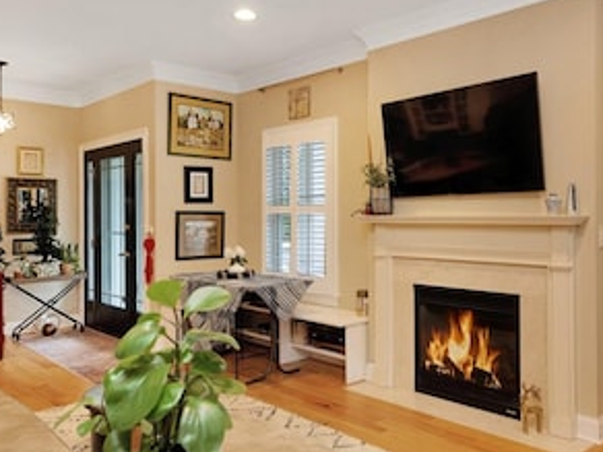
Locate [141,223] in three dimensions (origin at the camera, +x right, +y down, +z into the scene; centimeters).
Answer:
(-151, -3, 556)

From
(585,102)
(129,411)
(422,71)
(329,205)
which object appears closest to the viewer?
(129,411)

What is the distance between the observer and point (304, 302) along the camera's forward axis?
4.99 metres

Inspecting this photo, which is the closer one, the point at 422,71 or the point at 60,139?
the point at 422,71

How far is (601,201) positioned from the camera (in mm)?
3133

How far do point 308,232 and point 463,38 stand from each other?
215 cm

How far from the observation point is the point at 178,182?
537 centimetres

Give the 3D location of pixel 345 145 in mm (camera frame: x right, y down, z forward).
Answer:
(380, -676, 4694)

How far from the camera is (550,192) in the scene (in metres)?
3.28

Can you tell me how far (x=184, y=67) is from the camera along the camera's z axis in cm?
533

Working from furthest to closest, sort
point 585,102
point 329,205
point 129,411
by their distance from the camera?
point 329,205
point 585,102
point 129,411

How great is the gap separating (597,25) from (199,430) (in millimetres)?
3142

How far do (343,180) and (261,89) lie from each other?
55.8 inches

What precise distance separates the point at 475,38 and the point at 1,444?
3.30m

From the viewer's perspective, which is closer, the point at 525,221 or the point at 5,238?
the point at 525,221

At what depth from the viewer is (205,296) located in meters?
1.05

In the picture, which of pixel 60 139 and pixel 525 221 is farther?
pixel 60 139

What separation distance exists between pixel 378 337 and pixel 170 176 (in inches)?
95.7

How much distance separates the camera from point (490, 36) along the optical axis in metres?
3.50

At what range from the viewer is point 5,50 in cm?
488

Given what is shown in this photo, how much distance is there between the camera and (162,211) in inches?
207

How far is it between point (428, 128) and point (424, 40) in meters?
0.63

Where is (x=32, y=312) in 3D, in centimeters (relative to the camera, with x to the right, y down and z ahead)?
(-286, 91, 635)
